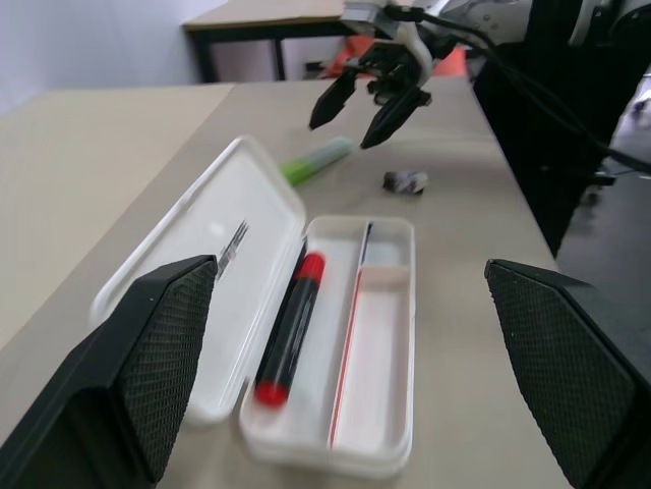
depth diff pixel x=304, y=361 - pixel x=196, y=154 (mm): -250
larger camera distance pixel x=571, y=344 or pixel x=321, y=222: pixel x=321, y=222
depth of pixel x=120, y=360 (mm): 59
